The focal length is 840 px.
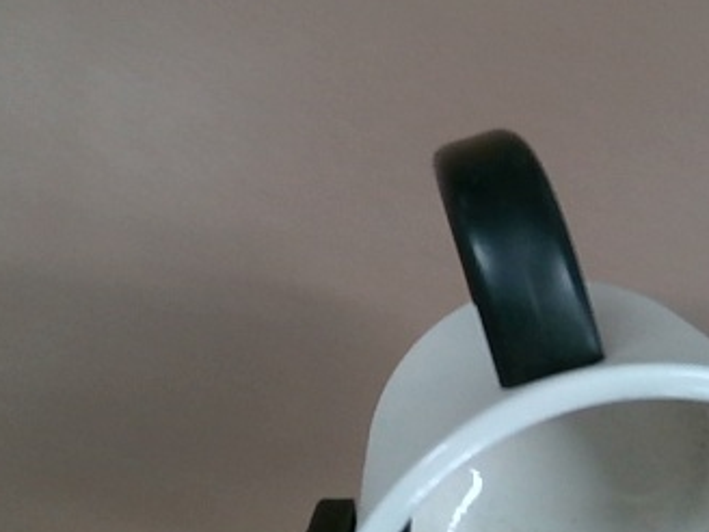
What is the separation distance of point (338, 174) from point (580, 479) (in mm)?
216

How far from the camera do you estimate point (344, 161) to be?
383mm

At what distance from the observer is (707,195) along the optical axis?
36.1cm

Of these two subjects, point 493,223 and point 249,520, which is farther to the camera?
point 249,520

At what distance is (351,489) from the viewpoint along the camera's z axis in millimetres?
381

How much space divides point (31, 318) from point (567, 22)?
0.28 metres

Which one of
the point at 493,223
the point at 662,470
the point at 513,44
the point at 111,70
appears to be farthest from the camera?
the point at 111,70

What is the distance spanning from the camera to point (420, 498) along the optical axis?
120mm

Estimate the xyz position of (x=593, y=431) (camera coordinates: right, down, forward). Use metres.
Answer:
(0.056, 0.039, 0.194)

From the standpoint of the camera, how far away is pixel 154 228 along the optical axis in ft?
1.29

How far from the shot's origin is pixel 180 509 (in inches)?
15.46

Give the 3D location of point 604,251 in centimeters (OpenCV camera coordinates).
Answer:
(11.2, -0.6, 36.7)

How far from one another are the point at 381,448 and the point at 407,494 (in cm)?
2.6

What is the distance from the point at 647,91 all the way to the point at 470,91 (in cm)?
7.9

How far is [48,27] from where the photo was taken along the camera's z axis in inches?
15.83

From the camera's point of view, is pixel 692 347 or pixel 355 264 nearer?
pixel 692 347

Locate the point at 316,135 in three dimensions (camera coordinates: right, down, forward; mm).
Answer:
(-17, -60, 385)

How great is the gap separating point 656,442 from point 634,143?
0.20 m

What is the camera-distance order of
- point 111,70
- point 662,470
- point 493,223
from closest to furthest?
point 493,223, point 662,470, point 111,70

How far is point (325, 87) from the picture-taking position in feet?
1.26

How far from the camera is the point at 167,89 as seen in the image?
39.4 cm

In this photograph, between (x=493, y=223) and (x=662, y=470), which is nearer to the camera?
(x=493, y=223)

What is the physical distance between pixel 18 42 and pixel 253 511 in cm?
24.6
